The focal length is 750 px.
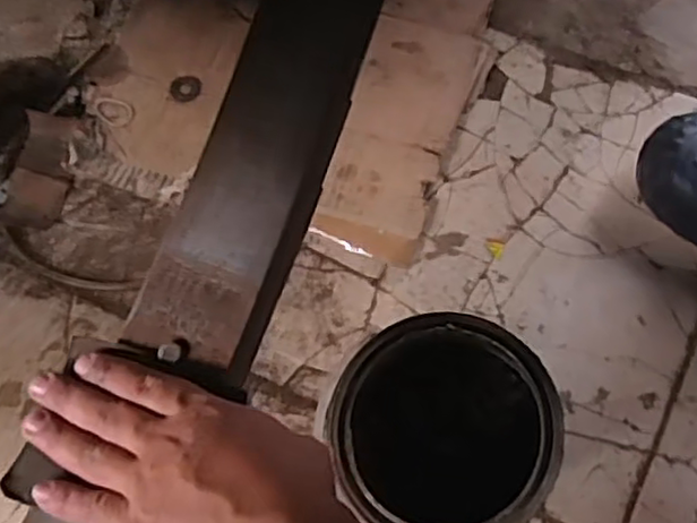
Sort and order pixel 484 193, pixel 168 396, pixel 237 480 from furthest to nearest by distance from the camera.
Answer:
1. pixel 484 193
2. pixel 168 396
3. pixel 237 480

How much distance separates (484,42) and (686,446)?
1.374 ft

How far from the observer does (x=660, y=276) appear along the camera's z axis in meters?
0.631

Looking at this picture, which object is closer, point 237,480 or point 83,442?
point 237,480

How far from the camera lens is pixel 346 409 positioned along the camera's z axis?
503 mm

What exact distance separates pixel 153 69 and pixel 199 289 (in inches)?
15.27

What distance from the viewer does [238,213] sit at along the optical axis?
0.439 metres

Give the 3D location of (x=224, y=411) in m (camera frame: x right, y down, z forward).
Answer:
(-0.060, 0.073, 0.383)

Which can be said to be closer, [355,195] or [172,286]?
[172,286]

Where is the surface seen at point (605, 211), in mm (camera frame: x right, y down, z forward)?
(234, -46, 662)

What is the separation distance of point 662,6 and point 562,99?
14.3 centimetres

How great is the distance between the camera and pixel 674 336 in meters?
0.616

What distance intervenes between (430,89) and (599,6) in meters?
0.197

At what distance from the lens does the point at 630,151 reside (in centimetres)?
66.9

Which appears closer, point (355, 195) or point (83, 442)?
point (83, 442)

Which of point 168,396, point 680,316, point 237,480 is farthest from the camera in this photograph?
point 680,316

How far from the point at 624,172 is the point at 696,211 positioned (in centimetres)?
7.9

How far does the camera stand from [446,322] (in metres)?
0.503

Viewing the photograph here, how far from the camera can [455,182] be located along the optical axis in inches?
27.37

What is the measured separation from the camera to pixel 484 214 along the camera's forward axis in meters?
0.682

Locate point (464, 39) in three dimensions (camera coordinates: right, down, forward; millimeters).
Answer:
(115, -220, 733)

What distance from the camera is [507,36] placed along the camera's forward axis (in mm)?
733

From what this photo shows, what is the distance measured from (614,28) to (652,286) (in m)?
0.269
